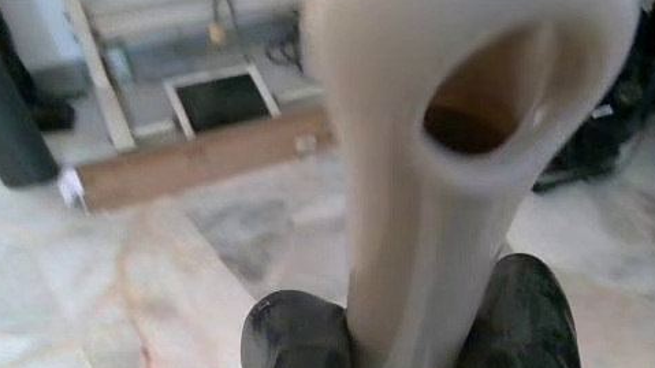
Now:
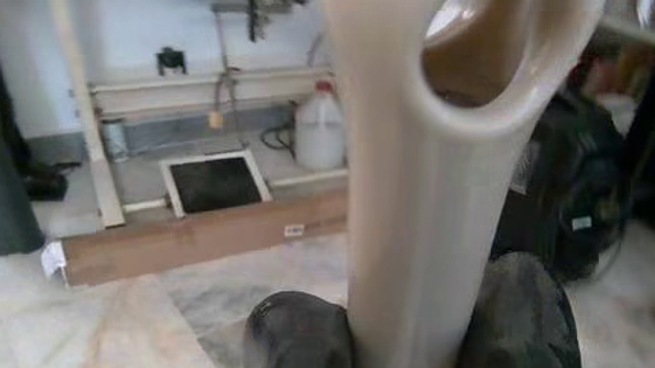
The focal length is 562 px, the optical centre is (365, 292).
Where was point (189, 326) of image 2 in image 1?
[208, 243]
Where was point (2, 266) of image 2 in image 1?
[21, 198]
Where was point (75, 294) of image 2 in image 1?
[96, 220]
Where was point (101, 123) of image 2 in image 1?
[101, 47]
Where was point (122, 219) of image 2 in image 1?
[133, 145]
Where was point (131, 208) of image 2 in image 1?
[141, 133]
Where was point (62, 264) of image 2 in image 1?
[80, 193]
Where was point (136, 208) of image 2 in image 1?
[145, 133]
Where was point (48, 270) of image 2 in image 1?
[67, 199]
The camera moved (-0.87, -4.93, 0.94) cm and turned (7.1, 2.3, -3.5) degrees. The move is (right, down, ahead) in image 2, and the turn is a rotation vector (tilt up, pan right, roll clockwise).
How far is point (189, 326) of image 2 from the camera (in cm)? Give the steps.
In image 1: (208, 243)
Lens distortion: small
Without the rotation = (208, 243) rotated by (-7.1, -2.3, 3.5) degrees = (185, 302)
Parallax in y = 302 - 326 = -24 px
Pixels from centre = 302 - 292 = 10 px
Depth = (focal length · move down - pixels from centre · move ahead) / parallax = (562 · (-4.93) - 10 · 0.94) / (-24) = (-2770.66 - 9.4) / (-24) = -2780.06 / (-24) = 115.8 cm
